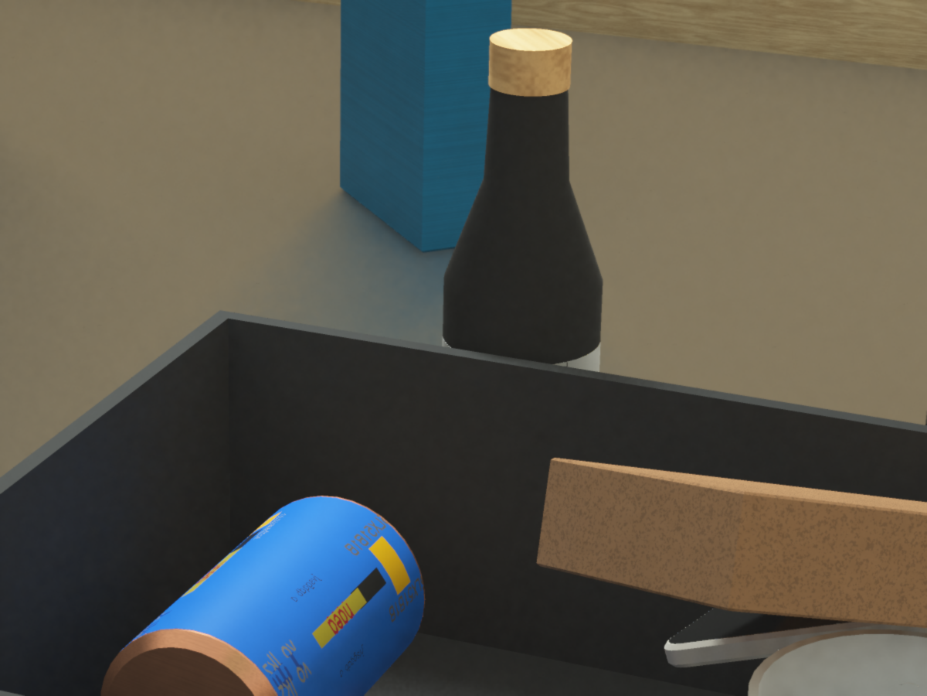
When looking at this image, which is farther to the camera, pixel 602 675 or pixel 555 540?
pixel 602 675

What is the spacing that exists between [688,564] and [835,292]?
8.678ft

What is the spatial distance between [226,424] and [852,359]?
7.262 ft

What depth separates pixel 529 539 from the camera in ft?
3.449

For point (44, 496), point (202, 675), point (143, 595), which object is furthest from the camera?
point (143, 595)

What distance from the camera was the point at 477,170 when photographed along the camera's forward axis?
11.538ft

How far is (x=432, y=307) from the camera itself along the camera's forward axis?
11.004 ft

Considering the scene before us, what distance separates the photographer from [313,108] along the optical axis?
160.94 inches

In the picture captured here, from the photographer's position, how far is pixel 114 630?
1014 mm

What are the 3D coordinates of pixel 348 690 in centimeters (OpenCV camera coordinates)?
(-3.8, 11.1, 91.6)

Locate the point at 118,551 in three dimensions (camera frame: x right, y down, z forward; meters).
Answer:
(-0.123, 0.072, 1.006)

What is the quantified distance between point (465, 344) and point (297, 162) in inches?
111.27

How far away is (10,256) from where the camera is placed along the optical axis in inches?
137.23

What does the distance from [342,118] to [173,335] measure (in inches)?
22.23

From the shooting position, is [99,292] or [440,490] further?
[99,292]

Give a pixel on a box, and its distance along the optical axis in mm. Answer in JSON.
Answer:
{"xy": [738, 543], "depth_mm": 799}

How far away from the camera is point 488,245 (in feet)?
3.398

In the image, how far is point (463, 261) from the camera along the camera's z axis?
41.13 inches
